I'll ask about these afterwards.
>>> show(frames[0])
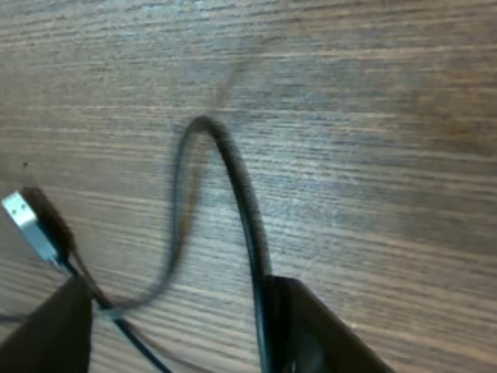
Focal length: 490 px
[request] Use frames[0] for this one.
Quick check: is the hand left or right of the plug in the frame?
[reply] right
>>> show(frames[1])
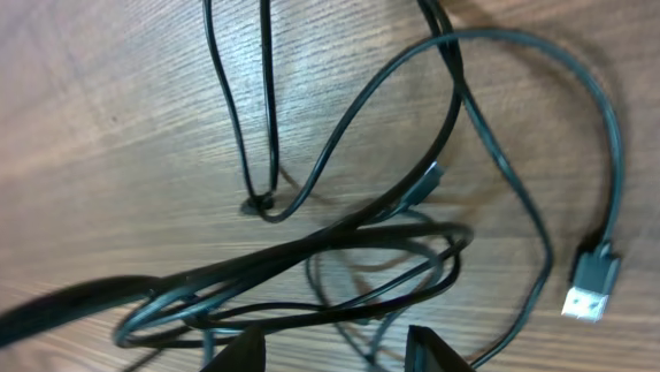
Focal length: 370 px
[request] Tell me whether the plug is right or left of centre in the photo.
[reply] right
